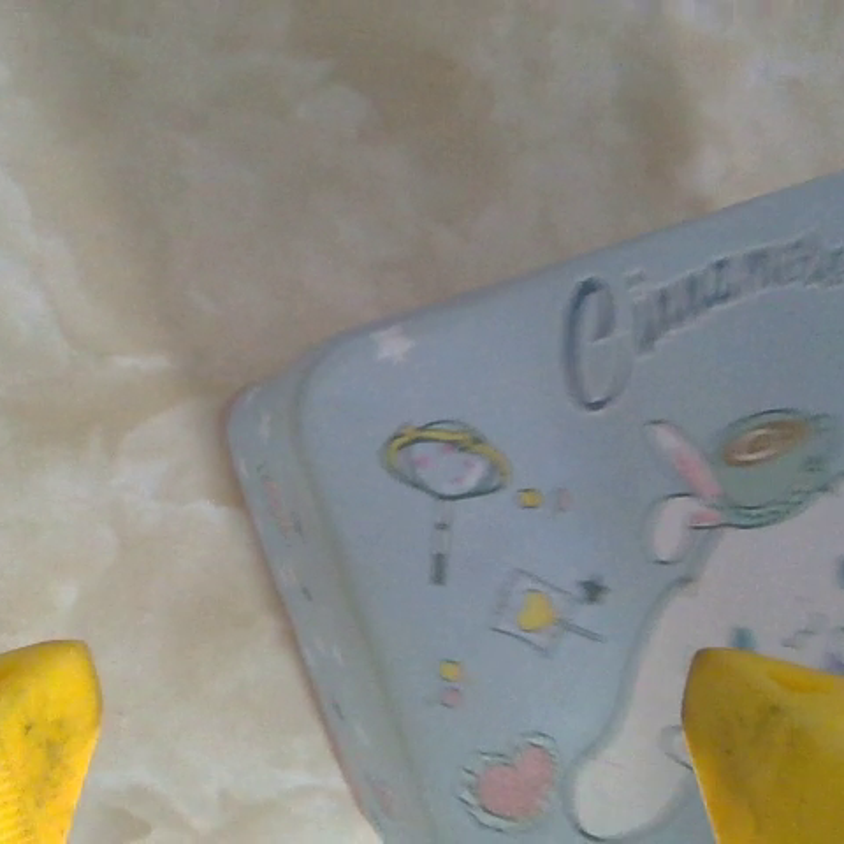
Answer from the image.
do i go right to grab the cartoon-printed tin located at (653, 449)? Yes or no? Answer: Yes.
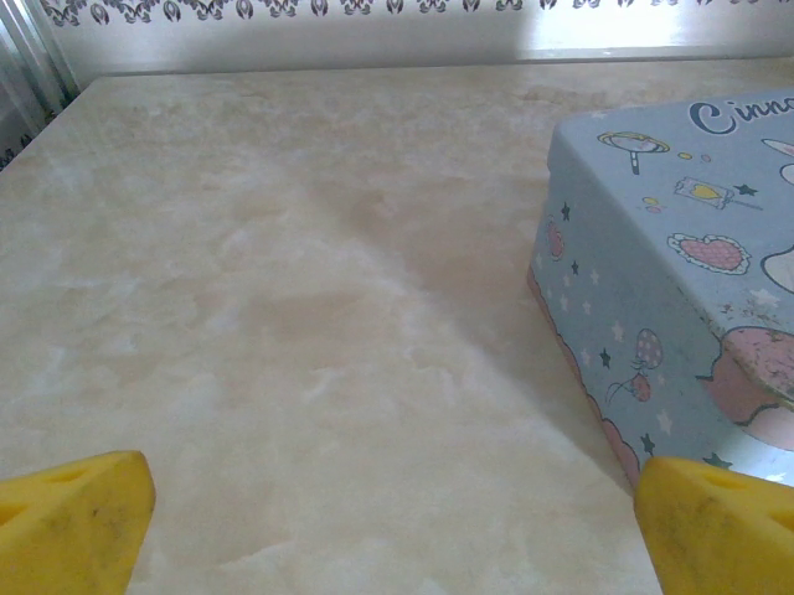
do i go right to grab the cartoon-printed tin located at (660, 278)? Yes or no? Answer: Yes.
